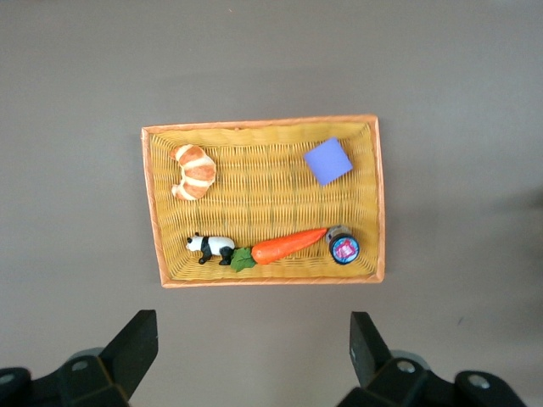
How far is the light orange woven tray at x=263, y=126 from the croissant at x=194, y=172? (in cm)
14.2 centimetres.
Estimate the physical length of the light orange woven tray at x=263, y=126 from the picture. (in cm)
39.9 centimetres.
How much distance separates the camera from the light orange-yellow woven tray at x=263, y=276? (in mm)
593 millimetres.
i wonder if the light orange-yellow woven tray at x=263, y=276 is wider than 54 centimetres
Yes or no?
No.
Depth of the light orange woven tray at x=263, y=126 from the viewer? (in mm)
548 millimetres.
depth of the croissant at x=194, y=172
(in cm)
56.7 centimetres.
